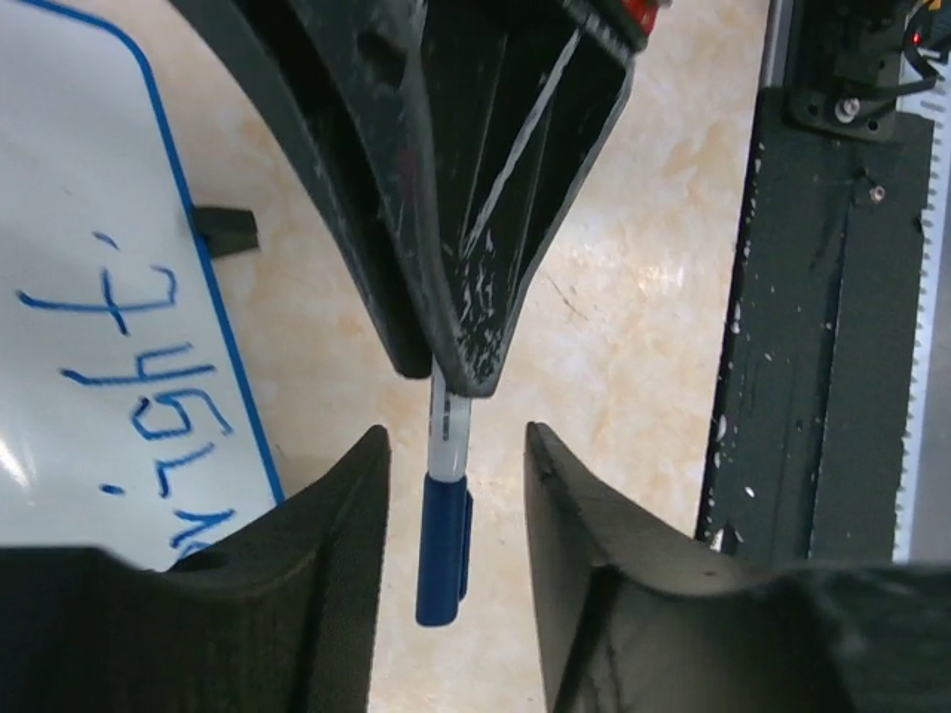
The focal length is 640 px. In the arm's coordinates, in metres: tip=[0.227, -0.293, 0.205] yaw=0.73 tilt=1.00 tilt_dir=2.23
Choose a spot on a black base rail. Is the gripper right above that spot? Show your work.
Black base rail: at (791, 373)
Going straight down, the gripper lands at: (454, 440)
Error right in the image: about 0.219 m
Error up in the image: about 0.040 m
Image right, in the arm's axes = (cos(yaw), sin(yaw)) = (cos(0.73), sin(0.73)) = (0.745, 0.667)
Image up, in the arm's axes = (-sin(yaw), cos(yaw)) = (-0.667, 0.745)
Move = error right * image right + error up * image up = 0.219 * (0.745, 0.667) + 0.040 * (-0.667, 0.745) = (0.136, 0.176) m
Target = tip + move = (0.227, -0.293) + (0.136, 0.176) = (0.363, -0.117) m
Distance to move = sqrt(0.136^2 + 0.176^2) = 0.222 m
Lined up (within 0.02 m)? 0.222 >= 0.02, so no
